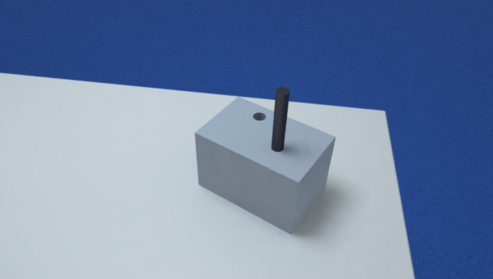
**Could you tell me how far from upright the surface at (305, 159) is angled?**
about 90°

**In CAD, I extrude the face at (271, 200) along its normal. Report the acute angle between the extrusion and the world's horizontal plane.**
about 0°

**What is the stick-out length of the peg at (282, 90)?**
about 7 cm

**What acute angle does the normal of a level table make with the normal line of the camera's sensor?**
about 49°

